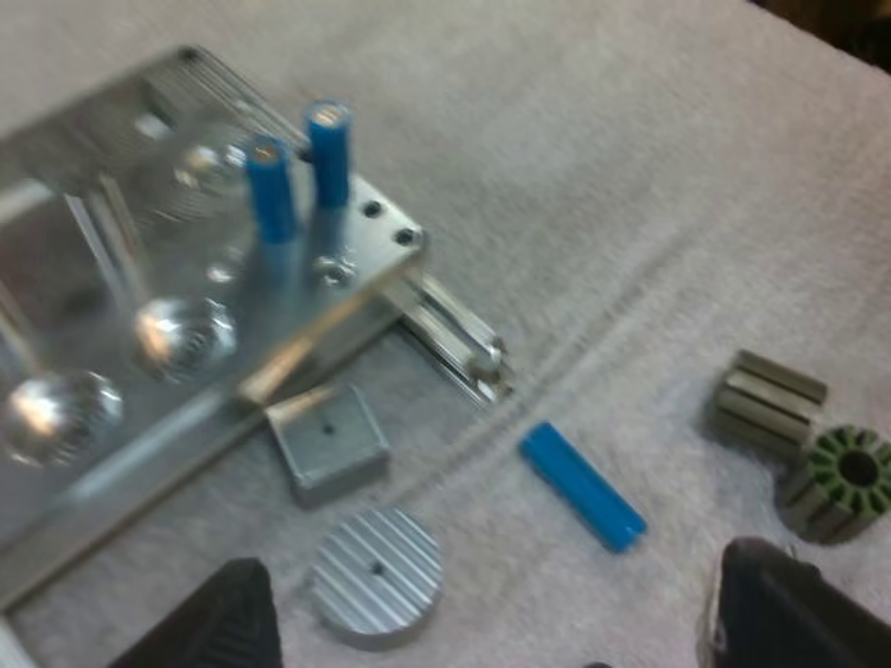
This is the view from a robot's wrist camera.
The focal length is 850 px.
Operator: Is a rightward sweep from the image centre the one that risks meeting the upright cylinders at (273, 188)?
Robot: No
Operator: If you number the objects in this photo along a horizontal line so that the fixture at (139, 320) gets a larger number than the round disc at (377, 572), do you start counting from the right or left?
Robot: Right
Operator: Shifting my gaze from the fixture at (139, 320) to the round disc at (377, 572) in this shot, do my eyes move right or left?
Robot: Right
Operator: Was the camera aimed too far right to have the upright cylinders at (273, 188) centred?
Robot: Yes
Operator: Sweeping a ruler's edge bottom-to-top across the picture, which object does it meet first, the round disc at (377, 572) or the fixture at (139, 320)?
Robot: The round disc
